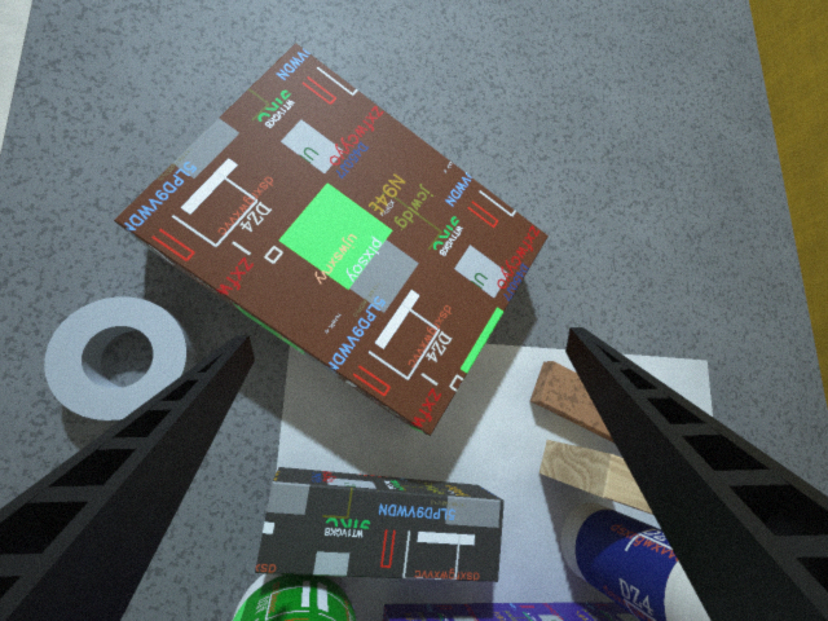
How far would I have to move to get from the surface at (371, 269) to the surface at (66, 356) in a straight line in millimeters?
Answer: Roughly 158mm
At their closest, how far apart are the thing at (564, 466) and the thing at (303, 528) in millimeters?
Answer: Roughly 44mm
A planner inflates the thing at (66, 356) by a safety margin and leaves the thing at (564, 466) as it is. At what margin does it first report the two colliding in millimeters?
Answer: Roughly 224mm
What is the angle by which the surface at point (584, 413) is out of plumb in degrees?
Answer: Roughly 89 degrees
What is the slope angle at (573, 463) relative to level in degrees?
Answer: Roughly 90 degrees
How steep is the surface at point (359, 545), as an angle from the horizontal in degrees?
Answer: Roughly 0 degrees
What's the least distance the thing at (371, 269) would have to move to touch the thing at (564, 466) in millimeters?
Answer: Roughly 83mm
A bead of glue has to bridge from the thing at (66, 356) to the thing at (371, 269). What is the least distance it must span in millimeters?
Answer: Roughly 22mm
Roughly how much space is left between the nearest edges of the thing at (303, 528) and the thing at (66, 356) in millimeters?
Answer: Roughly 69mm
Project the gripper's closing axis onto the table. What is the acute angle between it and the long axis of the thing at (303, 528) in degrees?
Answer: Roughly 9 degrees
